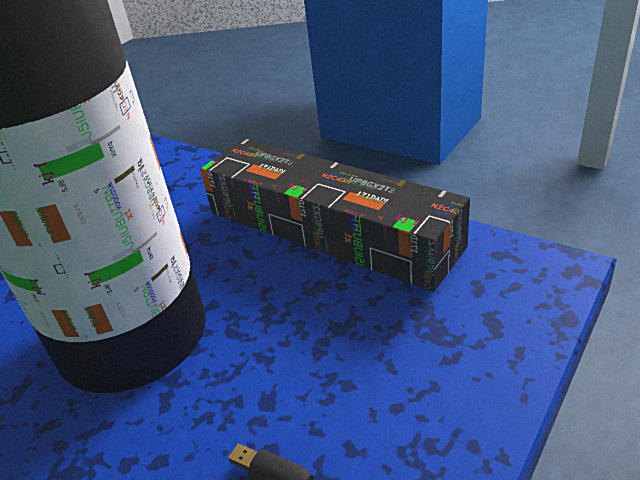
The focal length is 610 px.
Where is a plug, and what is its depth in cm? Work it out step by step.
Position in the image: (267, 465)
Endpoints: (228, 458), (312, 476)
Apparent size = sqrt((312 - 228)**2 + (476 - 458)**2) = 86 px
Physical size ~ 3.9 cm
Depth = focal length * physical size / apparent size = 610 * 3.9 / 86 = 27.7 cm
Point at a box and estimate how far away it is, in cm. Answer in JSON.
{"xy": [341, 210], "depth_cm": 36.3}
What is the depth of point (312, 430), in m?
0.291
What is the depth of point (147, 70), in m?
2.473
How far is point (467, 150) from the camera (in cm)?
172.5
